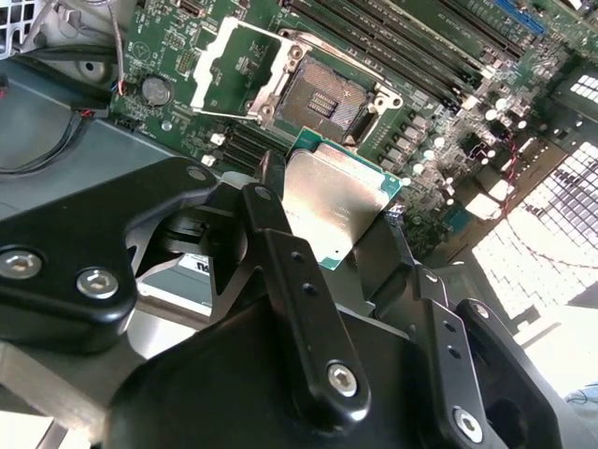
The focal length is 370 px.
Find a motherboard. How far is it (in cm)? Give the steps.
Position in the image: (424, 88)
Edges: (128, 128), (528, 128)
Apparent span = 528 - 128 = 400 px
Physical span ≈ 31.1 cm
Depth = focal length × physical span / apparent span = 370 × 31.1 / 400 = 28.8 cm
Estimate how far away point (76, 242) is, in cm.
6.7
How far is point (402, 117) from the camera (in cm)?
28.3
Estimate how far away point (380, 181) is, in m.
0.142
